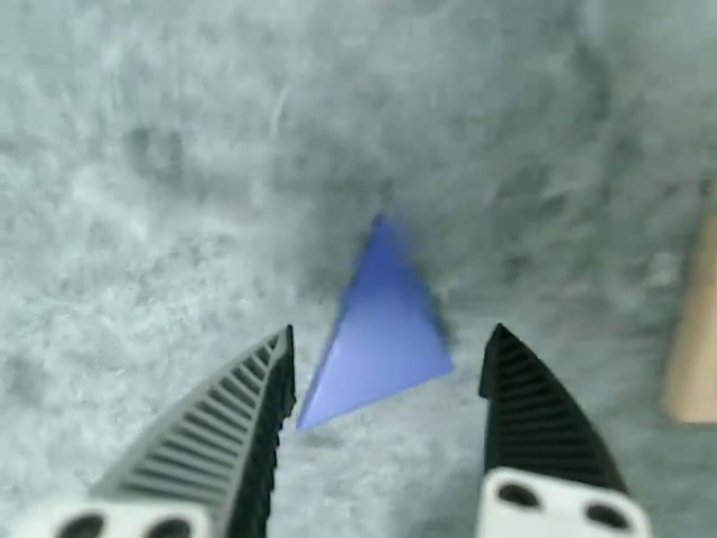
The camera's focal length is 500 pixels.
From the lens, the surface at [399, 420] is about 157 millimeters away.
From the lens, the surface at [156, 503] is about 72 millimeters away.
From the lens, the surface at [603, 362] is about 150 millimeters away.
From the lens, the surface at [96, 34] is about 118 millimeters away.
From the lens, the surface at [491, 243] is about 137 millimeters away.
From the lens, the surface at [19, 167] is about 127 millimeters away.
